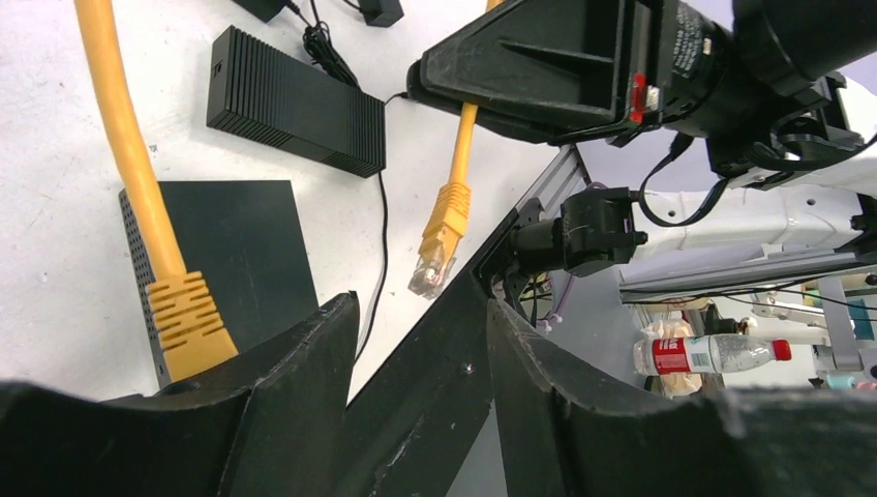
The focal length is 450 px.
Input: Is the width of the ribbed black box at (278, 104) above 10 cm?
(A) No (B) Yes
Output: A
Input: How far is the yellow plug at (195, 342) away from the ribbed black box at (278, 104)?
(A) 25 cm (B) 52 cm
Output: A
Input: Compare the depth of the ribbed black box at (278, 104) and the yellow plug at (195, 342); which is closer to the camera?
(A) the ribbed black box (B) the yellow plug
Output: B
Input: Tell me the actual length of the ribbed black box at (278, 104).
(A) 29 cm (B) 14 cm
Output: B
